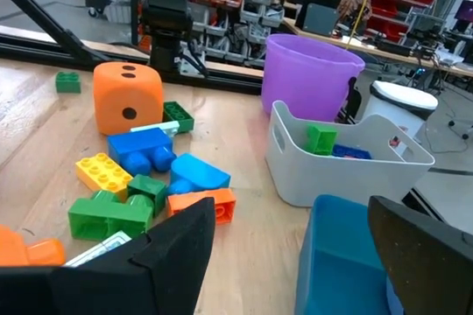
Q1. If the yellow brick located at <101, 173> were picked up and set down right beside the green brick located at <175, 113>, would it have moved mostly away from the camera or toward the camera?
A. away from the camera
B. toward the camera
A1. A

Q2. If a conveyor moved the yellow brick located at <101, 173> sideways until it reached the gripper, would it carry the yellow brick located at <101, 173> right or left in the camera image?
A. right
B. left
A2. A

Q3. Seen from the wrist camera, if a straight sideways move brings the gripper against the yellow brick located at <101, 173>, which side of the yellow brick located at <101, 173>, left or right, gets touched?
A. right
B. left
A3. A

